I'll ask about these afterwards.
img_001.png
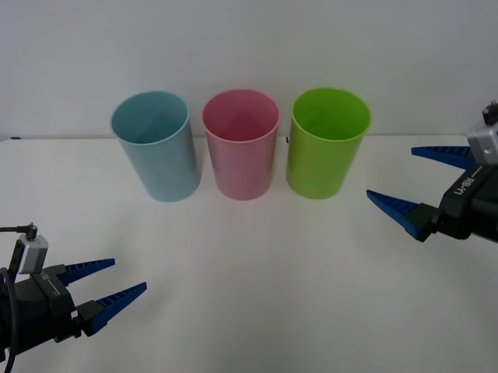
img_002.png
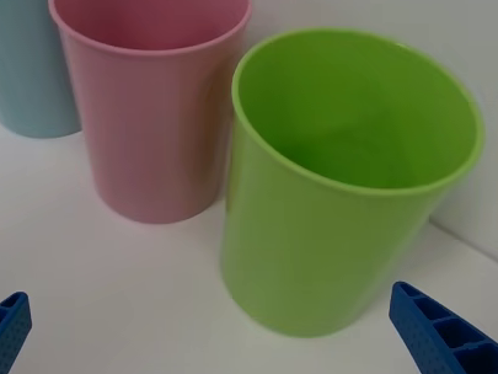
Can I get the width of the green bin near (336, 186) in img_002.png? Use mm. I'd put it at 142 mm.
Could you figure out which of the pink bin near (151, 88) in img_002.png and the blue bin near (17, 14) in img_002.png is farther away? Probably the blue bin.
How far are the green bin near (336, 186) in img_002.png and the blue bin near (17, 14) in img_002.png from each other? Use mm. 350 mm
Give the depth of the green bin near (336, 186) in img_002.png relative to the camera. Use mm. It's 267 mm away.
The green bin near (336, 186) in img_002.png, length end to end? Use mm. Approximately 257 mm.
